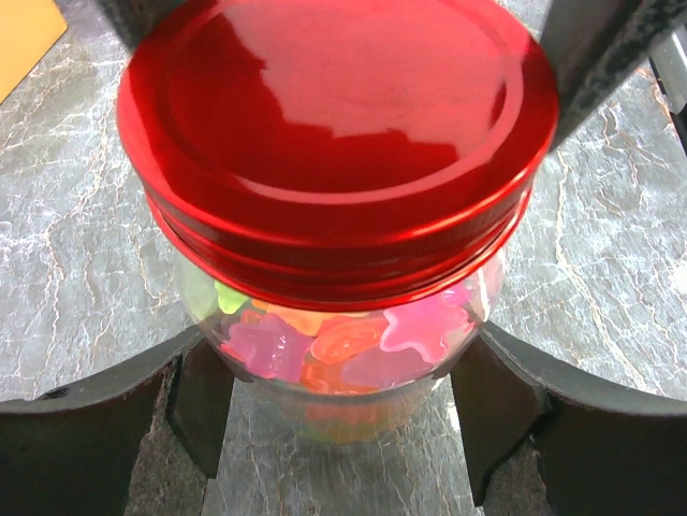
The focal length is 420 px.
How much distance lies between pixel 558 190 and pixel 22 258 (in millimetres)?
269

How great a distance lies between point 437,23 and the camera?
64 millimetres

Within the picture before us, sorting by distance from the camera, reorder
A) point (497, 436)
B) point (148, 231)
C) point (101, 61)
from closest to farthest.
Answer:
point (497, 436)
point (148, 231)
point (101, 61)

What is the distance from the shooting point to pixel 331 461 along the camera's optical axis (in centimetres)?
15.2

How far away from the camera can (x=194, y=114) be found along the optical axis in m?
0.05

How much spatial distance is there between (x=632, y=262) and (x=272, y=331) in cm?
18.4

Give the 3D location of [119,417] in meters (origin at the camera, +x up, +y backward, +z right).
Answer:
(-0.026, -0.069, -0.038)

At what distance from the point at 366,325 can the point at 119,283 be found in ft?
0.55

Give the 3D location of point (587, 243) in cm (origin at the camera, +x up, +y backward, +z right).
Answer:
(0.7, -19.5, 11.1)

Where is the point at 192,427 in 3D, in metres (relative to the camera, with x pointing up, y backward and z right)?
(-0.040, -0.099, -0.037)

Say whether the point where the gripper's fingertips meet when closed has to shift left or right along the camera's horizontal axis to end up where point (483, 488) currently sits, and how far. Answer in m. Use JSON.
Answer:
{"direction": "right", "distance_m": 0.037}

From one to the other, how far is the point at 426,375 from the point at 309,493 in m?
0.09

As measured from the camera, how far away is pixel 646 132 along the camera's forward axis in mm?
231

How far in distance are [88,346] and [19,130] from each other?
6.49 inches

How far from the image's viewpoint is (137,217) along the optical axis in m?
0.21

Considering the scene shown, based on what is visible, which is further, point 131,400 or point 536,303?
point 536,303

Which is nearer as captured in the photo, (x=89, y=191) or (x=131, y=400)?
(x=131, y=400)

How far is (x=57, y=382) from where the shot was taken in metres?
0.17

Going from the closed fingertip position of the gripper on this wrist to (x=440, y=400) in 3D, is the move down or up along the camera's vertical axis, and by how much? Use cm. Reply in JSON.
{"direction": "down", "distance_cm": 3.5}

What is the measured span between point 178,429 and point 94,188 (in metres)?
0.18

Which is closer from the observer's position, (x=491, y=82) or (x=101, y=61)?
(x=491, y=82)

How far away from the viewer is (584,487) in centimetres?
6.4

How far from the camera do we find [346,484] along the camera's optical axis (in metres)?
0.15

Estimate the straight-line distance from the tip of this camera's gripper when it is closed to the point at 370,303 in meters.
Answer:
0.09

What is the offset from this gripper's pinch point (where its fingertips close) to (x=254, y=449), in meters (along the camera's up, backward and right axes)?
(-0.052, -0.006, -0.034)

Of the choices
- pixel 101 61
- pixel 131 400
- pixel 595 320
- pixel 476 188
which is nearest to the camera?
pixel 476 188

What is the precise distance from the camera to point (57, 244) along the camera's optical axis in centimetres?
20.8
